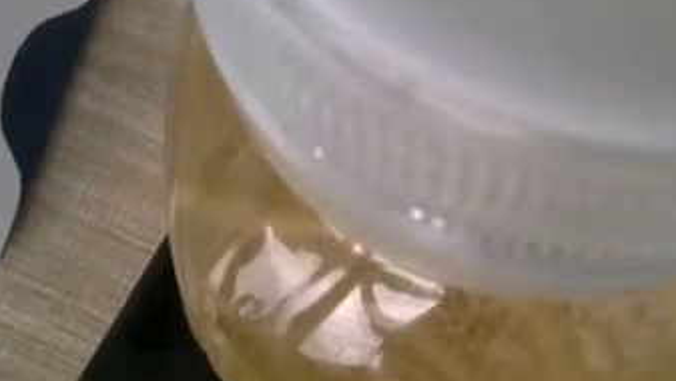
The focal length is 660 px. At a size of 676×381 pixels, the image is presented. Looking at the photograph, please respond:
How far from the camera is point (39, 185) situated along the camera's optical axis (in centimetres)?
19.5

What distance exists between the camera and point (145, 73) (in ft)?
0.649

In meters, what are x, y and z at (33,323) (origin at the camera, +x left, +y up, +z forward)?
(0.087, -0.038, 0.191)

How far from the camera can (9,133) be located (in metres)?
0.183

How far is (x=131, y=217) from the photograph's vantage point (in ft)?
0.637

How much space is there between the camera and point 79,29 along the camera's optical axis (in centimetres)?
19.5

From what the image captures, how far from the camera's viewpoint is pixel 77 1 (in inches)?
7.53

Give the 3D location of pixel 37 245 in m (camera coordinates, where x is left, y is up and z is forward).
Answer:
(0.087, -0.016, 0.193)

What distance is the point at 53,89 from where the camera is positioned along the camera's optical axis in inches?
7.60

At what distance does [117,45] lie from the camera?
0.199 m

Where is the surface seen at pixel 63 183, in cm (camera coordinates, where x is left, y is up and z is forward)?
(8.0, 0.2, 19.5)

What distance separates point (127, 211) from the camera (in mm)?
194
